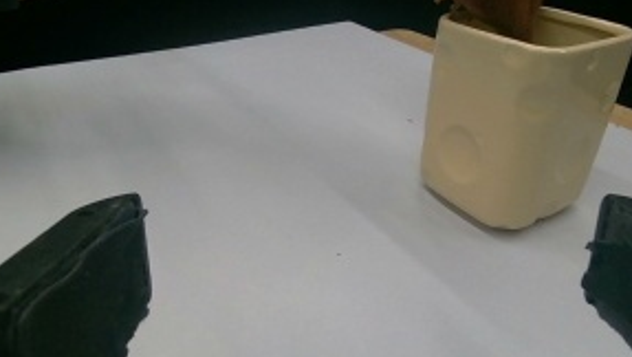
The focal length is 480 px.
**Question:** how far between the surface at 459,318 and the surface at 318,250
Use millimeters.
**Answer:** About 83 mm.

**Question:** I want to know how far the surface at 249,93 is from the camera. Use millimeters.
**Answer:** About 456 mm.

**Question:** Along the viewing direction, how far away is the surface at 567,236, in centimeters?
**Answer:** About 27.4 cm.

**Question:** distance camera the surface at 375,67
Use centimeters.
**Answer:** About 52.3 cm.

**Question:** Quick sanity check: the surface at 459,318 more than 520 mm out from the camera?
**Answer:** No.

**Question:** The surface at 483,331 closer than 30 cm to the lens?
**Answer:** Yes.

